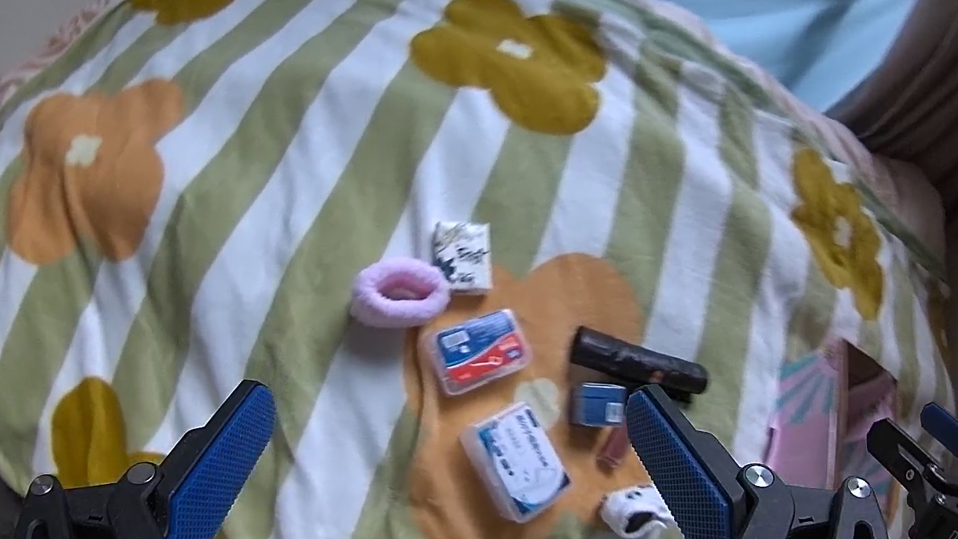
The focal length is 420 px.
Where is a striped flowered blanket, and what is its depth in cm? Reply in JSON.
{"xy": [289, 177], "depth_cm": 38.4}
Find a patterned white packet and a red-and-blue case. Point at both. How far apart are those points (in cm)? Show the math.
Patterned white packet: at (463, 255), depth ≈ 36.4 cm
Red-and-blue case: at (483, 349), depth ≈ 33.2 cm
Difference across the image ≈ 7.7 cm
Depth difference = 36.4 - 33.2 = 3.2 cm
Distance = √(difference across the image² + depth difference²) = √(7.7² + 3.2²) = 8.3 cm
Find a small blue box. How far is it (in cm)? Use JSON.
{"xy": [598, 404], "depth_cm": 32.2}
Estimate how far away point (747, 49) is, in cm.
73.4
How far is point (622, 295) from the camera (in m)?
0.389
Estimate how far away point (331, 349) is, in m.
0.326
